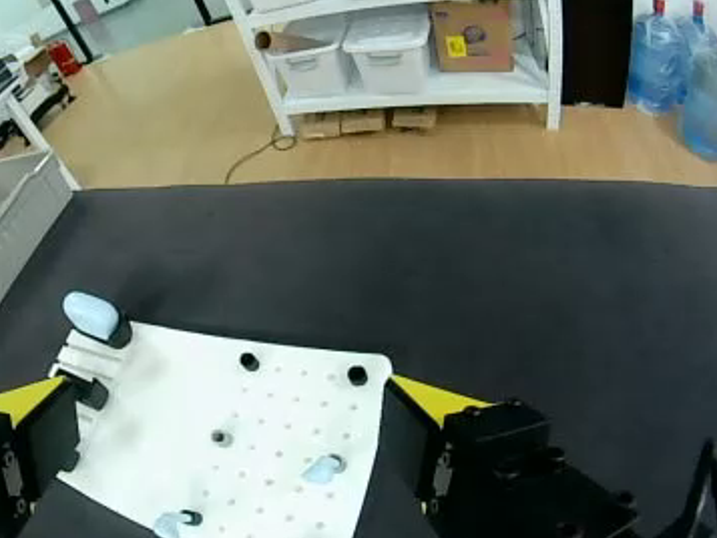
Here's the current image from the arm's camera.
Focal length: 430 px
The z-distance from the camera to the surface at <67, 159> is 223.0 centimetres.
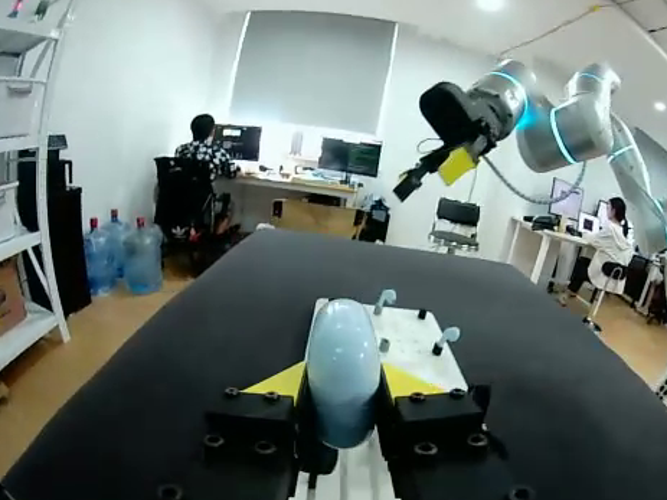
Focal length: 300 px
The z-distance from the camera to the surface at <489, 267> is 69.0 centimetres.
